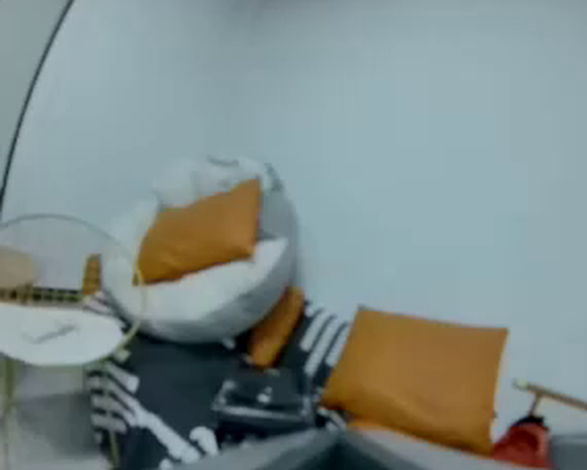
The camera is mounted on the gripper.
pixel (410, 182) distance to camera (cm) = 113
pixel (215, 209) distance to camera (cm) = 115
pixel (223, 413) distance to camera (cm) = 67
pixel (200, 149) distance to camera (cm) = 212
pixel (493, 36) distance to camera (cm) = 102
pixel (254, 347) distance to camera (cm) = 115
